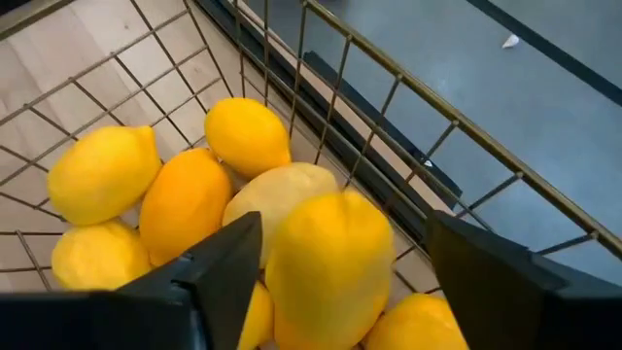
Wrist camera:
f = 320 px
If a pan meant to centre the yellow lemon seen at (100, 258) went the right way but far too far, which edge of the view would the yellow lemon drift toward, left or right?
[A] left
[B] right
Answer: B
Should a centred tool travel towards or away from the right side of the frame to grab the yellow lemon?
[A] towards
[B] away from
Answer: B
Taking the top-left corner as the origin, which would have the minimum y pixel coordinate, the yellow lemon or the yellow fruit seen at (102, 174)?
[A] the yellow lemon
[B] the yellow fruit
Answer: B
